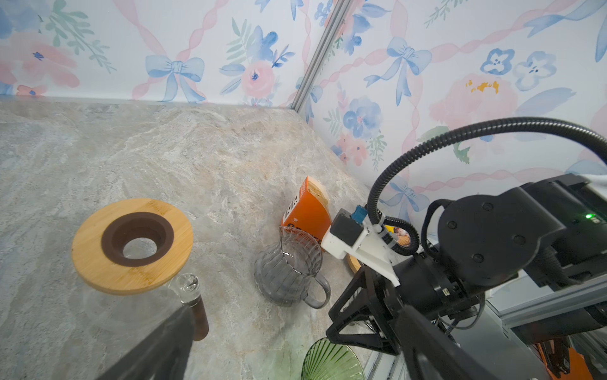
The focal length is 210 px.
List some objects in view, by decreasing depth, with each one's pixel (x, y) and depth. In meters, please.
- orange box: [308, 212]; 0.435 m
- gray glass pitcher: [284, 270]; 0.328 m

